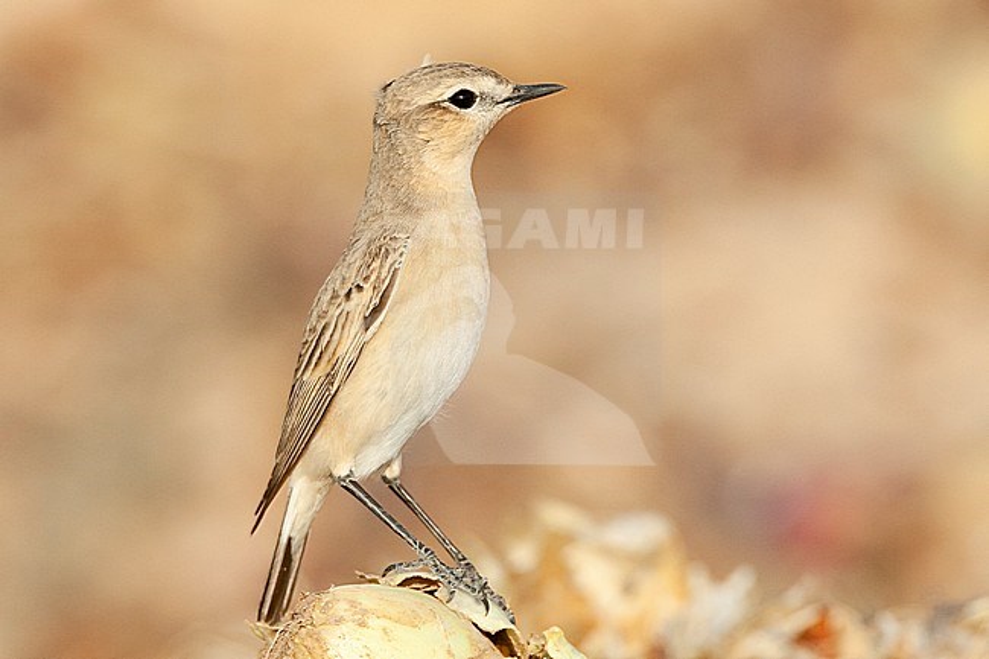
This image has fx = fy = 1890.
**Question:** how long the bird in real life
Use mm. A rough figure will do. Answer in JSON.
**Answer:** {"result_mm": 154}

